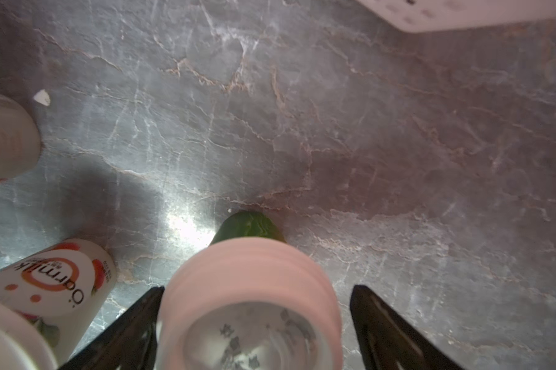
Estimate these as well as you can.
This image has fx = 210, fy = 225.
I want to touch the white perforated basket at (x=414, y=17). How should I move, in my own frame, in cm? Just the number. Count left and up and forward as positive.
Answer:
(-8.7, +11.2, +7.9)
